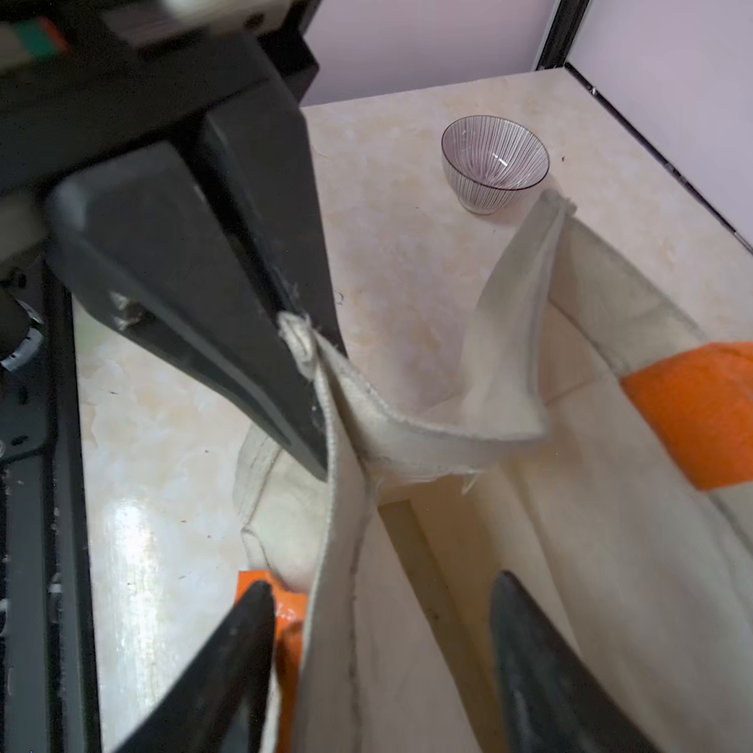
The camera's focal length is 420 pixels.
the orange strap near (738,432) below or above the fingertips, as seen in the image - above
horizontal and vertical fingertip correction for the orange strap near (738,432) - right by 104 mm, up by 15 mm
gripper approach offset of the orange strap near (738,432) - 41 mm
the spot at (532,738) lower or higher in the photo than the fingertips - lower
